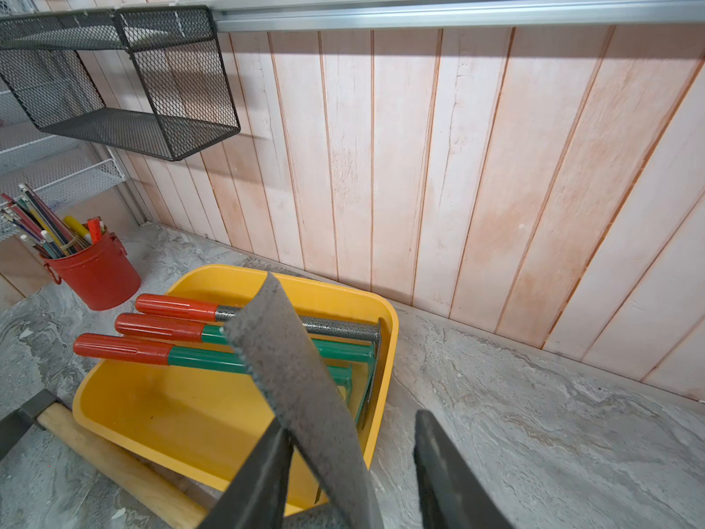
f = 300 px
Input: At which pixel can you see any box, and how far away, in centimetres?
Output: column 389, row 321, 40.2 cm
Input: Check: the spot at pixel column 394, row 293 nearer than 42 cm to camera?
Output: No.
